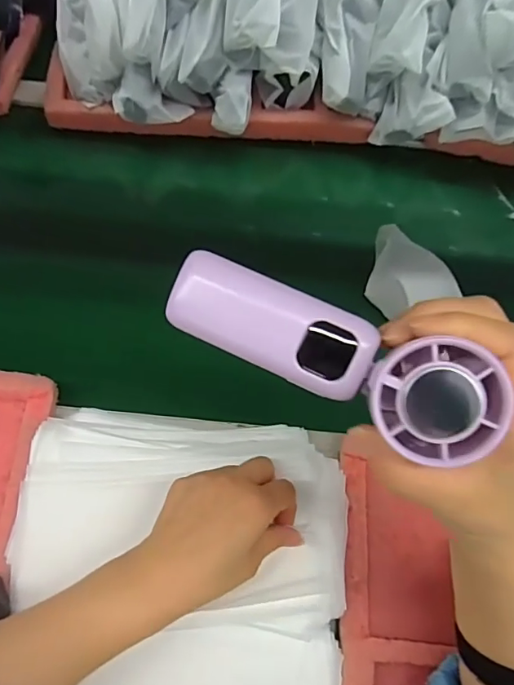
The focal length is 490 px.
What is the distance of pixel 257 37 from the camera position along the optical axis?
554 millimetres

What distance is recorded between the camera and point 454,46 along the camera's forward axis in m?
0.60

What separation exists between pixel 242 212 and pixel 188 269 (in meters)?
0.56

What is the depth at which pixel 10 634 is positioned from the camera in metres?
0.28

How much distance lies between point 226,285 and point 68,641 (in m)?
0.23

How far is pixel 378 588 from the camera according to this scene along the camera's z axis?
391 millimetres

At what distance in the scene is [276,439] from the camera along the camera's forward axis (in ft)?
1.39

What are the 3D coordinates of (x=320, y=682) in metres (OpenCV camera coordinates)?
(0.047, 0.255, 0.354)

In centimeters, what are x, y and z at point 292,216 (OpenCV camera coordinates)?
(5.1, -19.0, 76.4)

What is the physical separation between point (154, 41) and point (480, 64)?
1.218 ft

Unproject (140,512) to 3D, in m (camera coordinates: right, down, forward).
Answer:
(-0.089, 0.129, 0.357)

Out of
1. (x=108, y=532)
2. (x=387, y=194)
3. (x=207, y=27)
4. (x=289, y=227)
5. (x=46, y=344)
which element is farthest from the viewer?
(x=289, y=227)

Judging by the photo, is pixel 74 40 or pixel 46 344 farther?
pixel 74 40

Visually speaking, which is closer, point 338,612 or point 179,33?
point 338,612

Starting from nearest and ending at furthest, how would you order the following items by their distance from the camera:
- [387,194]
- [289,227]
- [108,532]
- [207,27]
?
[108,532], [207,27], [387,194], [289,227]

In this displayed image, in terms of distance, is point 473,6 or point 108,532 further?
point 473,6

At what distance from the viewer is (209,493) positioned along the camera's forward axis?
328 millimetres

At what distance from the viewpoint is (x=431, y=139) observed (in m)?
0.65

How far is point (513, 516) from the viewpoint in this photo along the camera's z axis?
0.24 m

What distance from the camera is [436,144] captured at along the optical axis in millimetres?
641

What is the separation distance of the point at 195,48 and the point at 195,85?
0.04m

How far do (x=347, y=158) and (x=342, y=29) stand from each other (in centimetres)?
14.5

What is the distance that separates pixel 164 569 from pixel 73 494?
0.356ft
